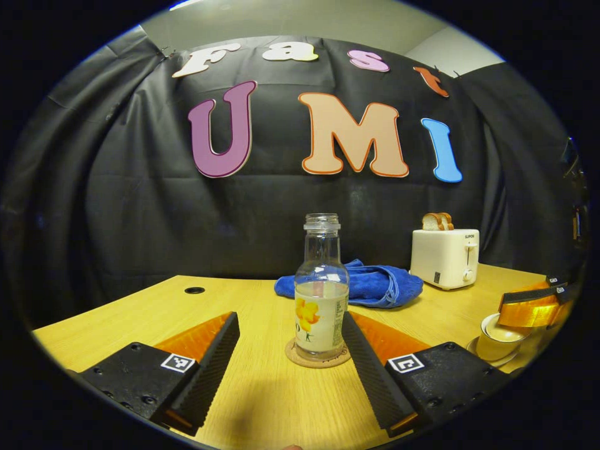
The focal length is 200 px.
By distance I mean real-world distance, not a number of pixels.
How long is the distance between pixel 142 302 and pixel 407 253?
2.326ft

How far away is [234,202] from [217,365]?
0.481 m

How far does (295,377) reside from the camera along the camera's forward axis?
0.150 metres

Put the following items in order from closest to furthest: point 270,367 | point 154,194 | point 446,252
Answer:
point 270,367 → point 446,252 → point 154,194

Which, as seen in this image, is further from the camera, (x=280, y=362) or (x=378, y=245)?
(x=378, y=245)

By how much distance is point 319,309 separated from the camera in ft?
0.579

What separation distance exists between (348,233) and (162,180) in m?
0.579

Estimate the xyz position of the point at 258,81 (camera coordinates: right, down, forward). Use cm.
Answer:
(-13.0, -54.5, 49.2)

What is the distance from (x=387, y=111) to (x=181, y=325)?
82.5 cm

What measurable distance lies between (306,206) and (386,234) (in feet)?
0.805

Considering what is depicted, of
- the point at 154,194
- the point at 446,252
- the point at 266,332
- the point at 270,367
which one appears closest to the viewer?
the point at 270,367

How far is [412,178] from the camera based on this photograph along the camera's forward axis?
53.1 centimetres

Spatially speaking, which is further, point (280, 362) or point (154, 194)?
point (154, 194)

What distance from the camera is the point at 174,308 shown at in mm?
301

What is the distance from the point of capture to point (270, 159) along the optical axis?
507mm

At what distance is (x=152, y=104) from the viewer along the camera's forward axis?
44.9cm

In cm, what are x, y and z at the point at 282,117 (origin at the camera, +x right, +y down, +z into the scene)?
(-4.8, -35.2, 50.1)

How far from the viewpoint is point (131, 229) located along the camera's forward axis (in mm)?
474

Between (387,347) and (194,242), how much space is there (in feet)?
1.835

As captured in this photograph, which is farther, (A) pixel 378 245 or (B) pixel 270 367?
(A) pixel 378 245

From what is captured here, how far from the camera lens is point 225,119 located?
0.493m

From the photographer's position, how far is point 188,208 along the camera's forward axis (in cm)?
50.7

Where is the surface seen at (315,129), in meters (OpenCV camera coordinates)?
(0.046, -0.308, 0.506)
